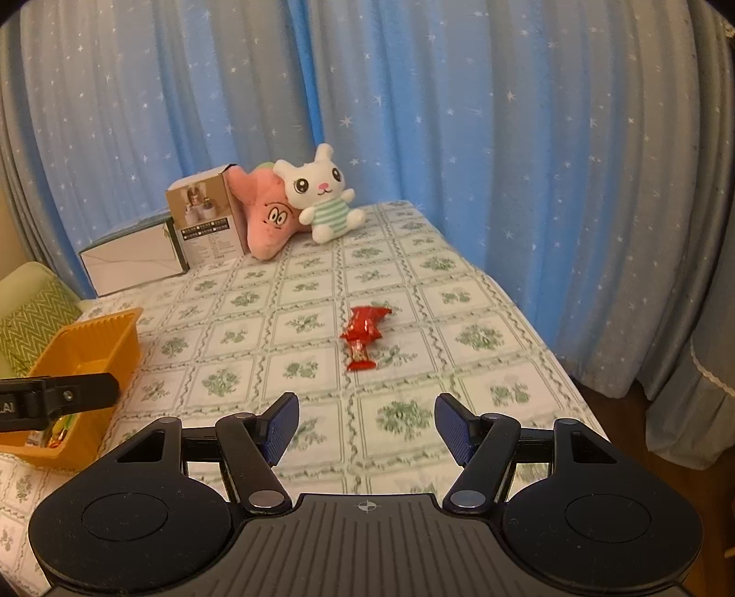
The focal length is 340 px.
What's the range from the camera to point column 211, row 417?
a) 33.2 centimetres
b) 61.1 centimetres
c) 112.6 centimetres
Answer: a)
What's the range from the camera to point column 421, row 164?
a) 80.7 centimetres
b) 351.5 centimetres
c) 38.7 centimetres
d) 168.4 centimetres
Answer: a)
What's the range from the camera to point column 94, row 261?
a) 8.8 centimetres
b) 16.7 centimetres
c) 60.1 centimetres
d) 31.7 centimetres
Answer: c)
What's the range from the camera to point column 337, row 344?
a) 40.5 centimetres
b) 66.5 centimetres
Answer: a)
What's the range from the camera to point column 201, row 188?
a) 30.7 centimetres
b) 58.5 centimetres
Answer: b)
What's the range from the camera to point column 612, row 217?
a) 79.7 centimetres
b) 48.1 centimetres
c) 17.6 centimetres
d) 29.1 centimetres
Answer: a)
